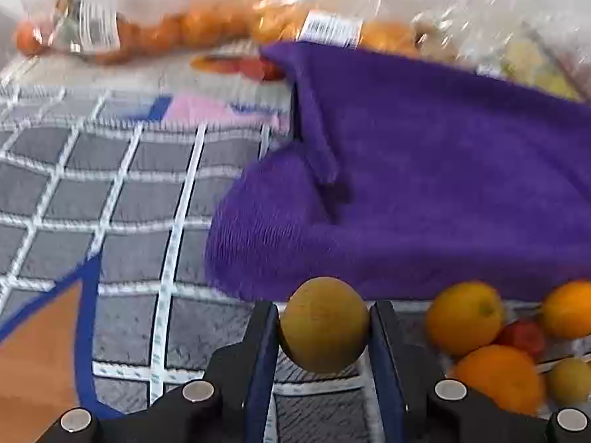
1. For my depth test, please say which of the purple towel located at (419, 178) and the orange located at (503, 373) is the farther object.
the purple towel
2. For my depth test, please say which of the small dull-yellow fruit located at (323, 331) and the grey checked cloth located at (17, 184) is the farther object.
the grey checked cloth
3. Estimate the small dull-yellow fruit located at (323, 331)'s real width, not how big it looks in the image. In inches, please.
around 1.0in
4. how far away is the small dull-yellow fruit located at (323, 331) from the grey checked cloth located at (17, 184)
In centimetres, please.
around 19.8cm
